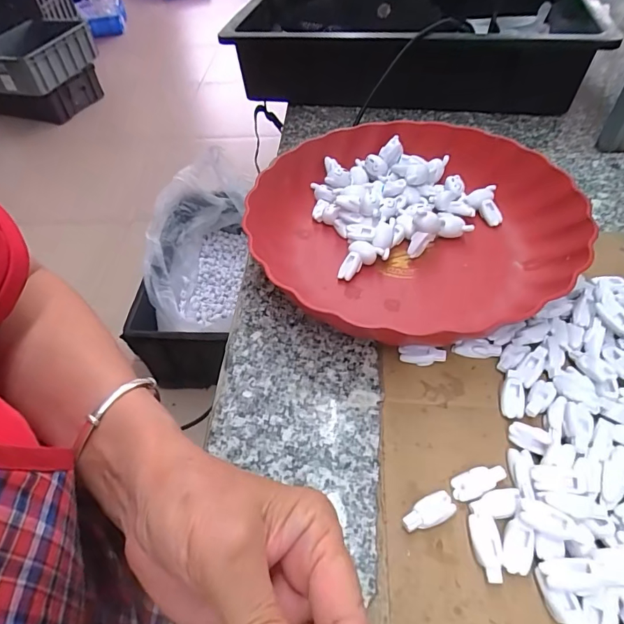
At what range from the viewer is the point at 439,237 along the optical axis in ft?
1.19

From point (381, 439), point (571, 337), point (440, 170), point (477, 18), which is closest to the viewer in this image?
point (381, 439)

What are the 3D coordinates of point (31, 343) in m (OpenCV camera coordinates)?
(-0.171, 0.019, 0.260)

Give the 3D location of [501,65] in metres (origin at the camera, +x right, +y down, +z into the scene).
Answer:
(0.221, -0.289, 0.503)

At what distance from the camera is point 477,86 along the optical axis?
0.53 m

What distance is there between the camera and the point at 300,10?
693 mm

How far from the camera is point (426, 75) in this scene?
20.05 inches

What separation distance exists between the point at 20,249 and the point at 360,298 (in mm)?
224

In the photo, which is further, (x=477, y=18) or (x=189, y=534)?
(x=477, y=18)

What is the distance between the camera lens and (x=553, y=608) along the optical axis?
20.4cm

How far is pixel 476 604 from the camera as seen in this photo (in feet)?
0.70

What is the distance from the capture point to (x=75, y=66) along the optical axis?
221.7 cm

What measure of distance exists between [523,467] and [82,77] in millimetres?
2807

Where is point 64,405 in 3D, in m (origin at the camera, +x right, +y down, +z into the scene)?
(-0.136, 0.051, 0.238)

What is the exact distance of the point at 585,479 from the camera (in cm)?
22.6

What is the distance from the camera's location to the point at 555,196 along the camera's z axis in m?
0.34

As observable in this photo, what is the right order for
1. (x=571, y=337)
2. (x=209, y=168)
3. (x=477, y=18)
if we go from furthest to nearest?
1. (x=209, y=168)
2. (x=477, y=18)
3. (x=571, y=337)

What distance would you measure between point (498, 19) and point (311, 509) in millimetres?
816

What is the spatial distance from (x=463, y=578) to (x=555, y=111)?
543mm

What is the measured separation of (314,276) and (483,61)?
0.36 m

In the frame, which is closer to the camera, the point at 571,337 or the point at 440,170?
the point at 571,337

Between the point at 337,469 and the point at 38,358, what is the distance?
0.19 metres
